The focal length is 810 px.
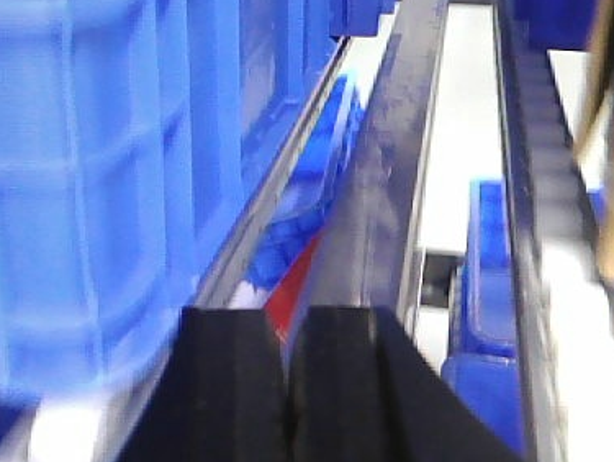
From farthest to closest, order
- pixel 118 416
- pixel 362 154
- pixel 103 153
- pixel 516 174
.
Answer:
pixel 516 174 → pixel 362 154 → pixel 118 416 → pixel 103 153

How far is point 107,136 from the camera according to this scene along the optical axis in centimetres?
24.1

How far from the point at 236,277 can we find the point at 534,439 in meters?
0.14

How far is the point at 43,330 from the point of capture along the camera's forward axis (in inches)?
10.12

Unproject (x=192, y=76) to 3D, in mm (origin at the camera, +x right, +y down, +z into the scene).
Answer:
(-43, -59, 299)

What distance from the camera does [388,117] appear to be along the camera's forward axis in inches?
17.55

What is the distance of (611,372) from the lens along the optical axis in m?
0.30

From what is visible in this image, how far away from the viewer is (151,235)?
27.6 centimetres

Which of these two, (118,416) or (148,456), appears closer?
(148,456)

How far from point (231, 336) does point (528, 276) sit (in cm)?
28.5

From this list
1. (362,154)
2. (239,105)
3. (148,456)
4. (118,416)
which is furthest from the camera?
(362,154)

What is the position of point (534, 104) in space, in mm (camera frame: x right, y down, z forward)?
(152, -85, 536)

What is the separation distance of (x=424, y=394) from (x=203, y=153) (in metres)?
0.24

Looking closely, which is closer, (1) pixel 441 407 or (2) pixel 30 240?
(1) pixel 441 407

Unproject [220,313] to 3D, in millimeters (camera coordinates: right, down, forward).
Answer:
(-12, 11, 112)

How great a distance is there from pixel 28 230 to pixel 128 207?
0.107 ft

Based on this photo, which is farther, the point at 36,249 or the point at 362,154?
the point at 362,154

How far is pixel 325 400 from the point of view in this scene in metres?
0.10

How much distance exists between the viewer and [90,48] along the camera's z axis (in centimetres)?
22.0

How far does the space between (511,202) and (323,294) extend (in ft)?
0.57

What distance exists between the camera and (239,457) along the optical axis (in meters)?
0.09

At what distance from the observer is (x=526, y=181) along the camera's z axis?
0.45 metres

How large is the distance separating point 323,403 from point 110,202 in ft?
0.56
